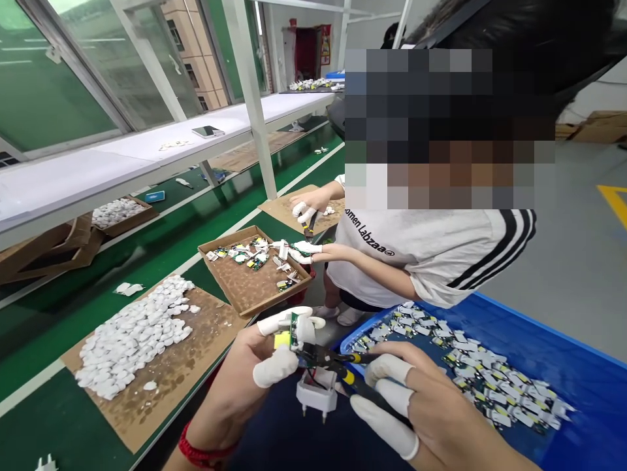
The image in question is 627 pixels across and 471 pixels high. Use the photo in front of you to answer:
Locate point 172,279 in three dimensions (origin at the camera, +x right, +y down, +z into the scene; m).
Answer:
(-0.491, 0.202, 0.644)

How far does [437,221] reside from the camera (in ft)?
1.20

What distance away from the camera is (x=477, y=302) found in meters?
0.76

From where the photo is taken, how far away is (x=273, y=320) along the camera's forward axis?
0.20 m

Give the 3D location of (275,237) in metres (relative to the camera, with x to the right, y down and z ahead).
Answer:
(-0.199, 0.012, 1.016)

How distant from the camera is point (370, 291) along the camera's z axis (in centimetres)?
58.6

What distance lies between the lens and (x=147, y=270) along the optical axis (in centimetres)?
73.6

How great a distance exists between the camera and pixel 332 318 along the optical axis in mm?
1346

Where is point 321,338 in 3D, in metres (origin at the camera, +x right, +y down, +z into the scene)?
(0.029, 0.785, 1.200)

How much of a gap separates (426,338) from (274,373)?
1.01 m

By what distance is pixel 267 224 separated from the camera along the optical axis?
1.02m

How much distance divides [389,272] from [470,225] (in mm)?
168

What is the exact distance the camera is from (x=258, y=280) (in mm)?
694

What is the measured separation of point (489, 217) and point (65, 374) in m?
1.06

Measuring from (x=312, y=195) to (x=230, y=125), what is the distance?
558 mm

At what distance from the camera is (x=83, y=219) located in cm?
72.5
